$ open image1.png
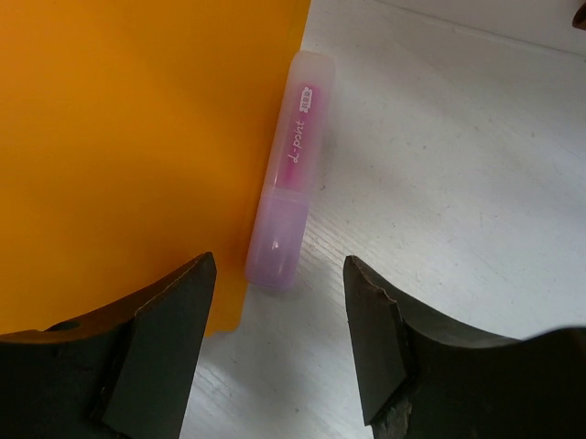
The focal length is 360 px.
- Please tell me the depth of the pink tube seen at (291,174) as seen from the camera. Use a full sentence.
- From the lens, the pink tube seen at (291,174) is about 16.6 centimeters away.
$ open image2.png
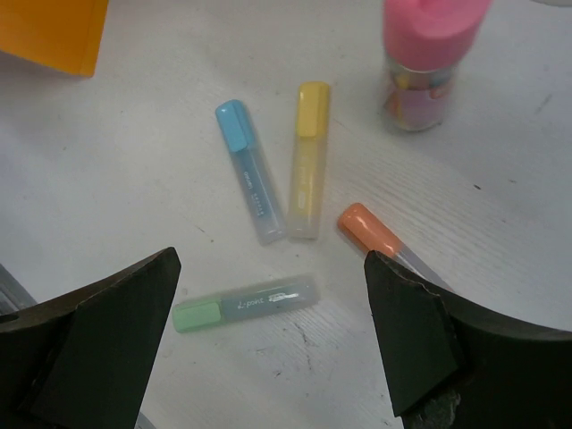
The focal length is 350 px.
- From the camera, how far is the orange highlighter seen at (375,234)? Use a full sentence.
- The image puts the orange highlighter seen at (375,234) at a depth of 23.6 centimeters.
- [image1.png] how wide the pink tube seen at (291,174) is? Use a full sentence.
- The physical width of the pink tube seen at (291,174) comes out to 2.3 centimeters.
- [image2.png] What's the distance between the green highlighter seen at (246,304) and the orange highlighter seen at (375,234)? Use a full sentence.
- The estimated distance from the orange highlighter seen at (375,234) to the green highlighter seen at (246,304) is 11.0 centimeters.
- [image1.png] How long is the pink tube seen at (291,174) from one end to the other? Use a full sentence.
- The physical length of the pink tube seen at (291,174) comes to roughly 12.0 centimeters.
